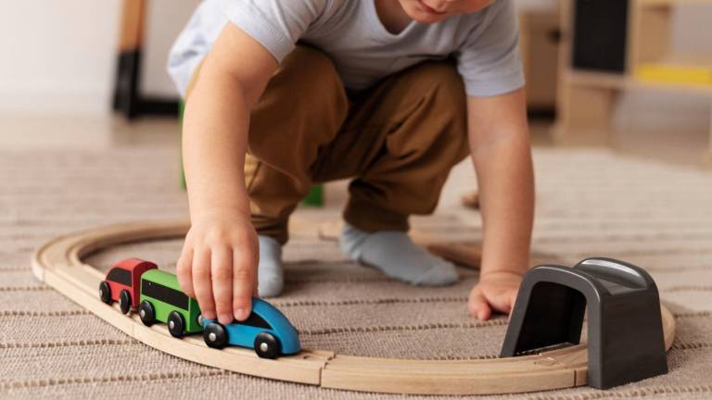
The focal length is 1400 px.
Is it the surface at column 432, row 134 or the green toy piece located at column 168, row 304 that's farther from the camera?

the surface at column 432, row 134

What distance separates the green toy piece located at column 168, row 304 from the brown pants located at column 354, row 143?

1.4 feet

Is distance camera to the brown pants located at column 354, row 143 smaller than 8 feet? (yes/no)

yes

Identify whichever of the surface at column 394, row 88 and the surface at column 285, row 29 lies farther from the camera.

the surface at column 394, row 88

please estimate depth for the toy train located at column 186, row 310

3.9 feet

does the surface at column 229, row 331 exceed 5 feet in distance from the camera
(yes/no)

no

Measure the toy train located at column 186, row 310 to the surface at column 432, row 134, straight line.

1.4 feet

